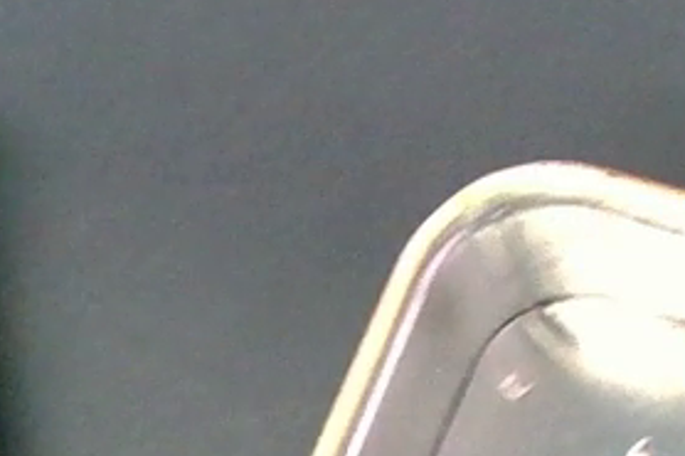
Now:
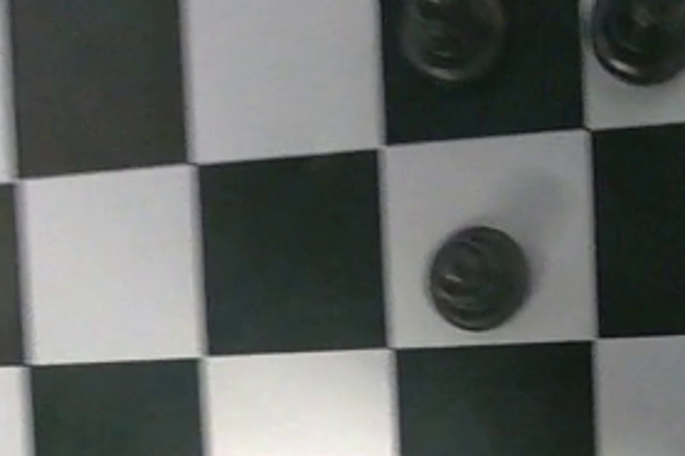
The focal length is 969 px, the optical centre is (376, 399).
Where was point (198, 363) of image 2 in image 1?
out of view
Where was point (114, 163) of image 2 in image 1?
out of view
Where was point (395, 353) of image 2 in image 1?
out of view
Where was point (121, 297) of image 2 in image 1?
out of view
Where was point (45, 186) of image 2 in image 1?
out of view
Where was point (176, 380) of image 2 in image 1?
out of view
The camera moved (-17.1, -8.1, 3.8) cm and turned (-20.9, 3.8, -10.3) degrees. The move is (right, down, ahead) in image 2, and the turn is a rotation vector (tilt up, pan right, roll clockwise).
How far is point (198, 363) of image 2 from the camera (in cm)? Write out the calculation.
Match in image 1: out of view, so can't triangulate
Depth by eye ≈ 15.9 cm
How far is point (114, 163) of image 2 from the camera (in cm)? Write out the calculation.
Match in image 1: out of view, so can't triangulate
Depth by eye ≈ 16.0 cm
